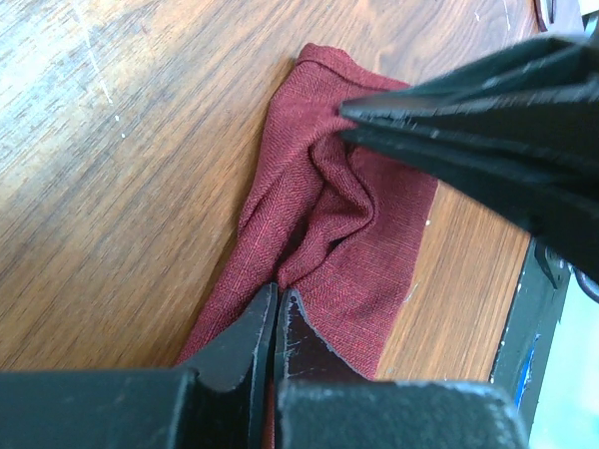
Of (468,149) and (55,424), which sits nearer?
(55,424)

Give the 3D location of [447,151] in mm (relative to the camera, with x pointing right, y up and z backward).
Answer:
(48, 24, -127)

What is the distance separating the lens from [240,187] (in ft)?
0.487

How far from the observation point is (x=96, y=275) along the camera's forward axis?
11.4 centimetres

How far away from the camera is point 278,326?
0.104 meters

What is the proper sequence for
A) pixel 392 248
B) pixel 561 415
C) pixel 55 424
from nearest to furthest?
pixel 55 424 → pixel 392 248 → pixel 561 415

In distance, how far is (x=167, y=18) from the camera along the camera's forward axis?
5.04 inches

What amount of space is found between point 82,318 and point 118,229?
1.09 inches

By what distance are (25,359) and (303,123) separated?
0.375ft

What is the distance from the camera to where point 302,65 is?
0.158 metres

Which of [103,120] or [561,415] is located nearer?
[103,120]

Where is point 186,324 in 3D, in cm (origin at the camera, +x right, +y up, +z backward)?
(-3.9, -3.5, -13.4)

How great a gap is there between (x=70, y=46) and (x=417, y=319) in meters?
0.217

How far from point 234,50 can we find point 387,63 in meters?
0.101

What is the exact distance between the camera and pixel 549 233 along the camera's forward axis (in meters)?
0.109

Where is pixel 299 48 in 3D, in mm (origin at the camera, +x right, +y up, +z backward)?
(0, 75, -168)

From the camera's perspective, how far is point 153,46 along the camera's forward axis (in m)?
0.125

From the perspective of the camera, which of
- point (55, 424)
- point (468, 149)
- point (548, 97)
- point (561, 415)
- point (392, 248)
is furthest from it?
point (561, 415)

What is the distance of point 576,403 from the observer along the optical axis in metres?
0.499

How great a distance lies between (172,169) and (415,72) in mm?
166

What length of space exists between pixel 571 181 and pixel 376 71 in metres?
0.126

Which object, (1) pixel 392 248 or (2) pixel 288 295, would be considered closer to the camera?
(2) pixel 288 295

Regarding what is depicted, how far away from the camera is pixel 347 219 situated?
0.152 meters
